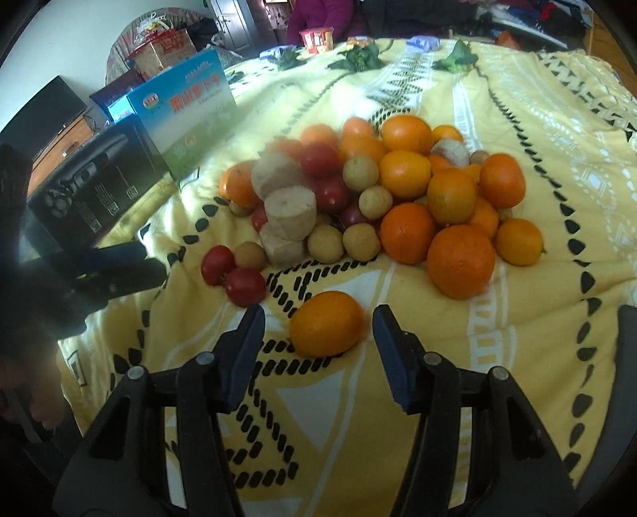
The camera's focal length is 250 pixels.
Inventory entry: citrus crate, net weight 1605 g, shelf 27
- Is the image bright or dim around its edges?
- Dim, with dark corners
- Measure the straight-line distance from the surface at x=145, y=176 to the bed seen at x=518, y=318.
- approx. 36.7 cm
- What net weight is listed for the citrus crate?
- 1605 g
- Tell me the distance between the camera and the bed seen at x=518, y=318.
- approx. 10.2 cm
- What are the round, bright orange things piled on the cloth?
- Orange citrus fruits
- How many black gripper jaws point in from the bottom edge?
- There are two black gripper jaws.
